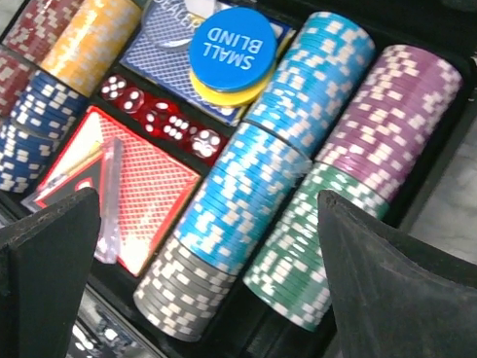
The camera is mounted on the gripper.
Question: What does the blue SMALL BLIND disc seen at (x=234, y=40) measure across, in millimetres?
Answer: My estimate is 48 mm.

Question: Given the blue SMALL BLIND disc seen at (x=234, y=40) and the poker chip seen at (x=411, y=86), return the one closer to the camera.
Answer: The poker chip, it seems.

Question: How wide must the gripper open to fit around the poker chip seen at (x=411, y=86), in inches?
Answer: Somewhere near 1.5 in.

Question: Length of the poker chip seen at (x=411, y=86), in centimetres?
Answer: Roughly 6.6 cm at its longest.

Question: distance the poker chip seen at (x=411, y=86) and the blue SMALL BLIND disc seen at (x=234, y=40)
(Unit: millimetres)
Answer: ~96 mm

